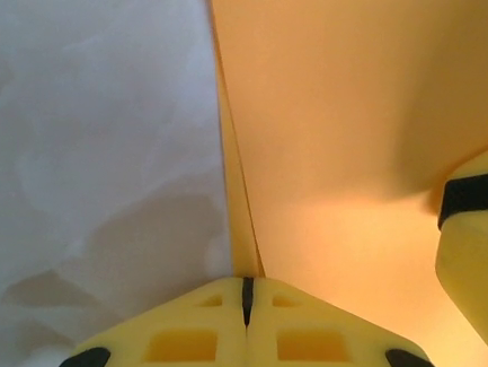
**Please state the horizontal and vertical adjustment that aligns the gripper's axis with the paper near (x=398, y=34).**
It's 1.2 in right and 2.1 in up.

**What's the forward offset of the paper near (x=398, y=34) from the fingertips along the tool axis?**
0.7 in along the approach axis.

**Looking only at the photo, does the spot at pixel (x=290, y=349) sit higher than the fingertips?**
No.

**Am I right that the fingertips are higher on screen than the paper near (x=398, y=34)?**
No.

